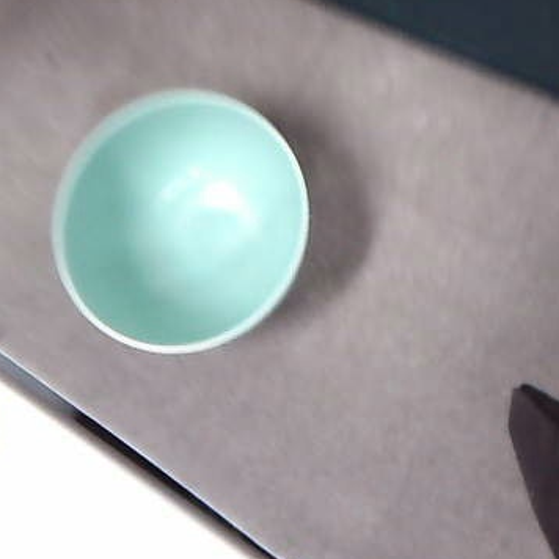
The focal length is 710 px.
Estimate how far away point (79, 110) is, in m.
0.408
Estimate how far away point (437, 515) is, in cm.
31.3
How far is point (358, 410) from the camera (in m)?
0.332
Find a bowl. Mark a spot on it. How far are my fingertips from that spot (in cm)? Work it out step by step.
Where the fingertips would meet: at (255, 409), depth ≈ 12.3 cm
Bowl: at (182, 214), depth ≈ 36.6 cm
Forward = object depth − fingertip depth = 36.6 − 12.3 = 24.3 cm
Right of the fingertips ≈ -3.6 cm
Down from the fingertips ≈ -4.3 cm
Straight-line distance = √(forward² + right² + down²) = √(24.3² + (-3.6)² + (-4.3)²) = 24.9 cm
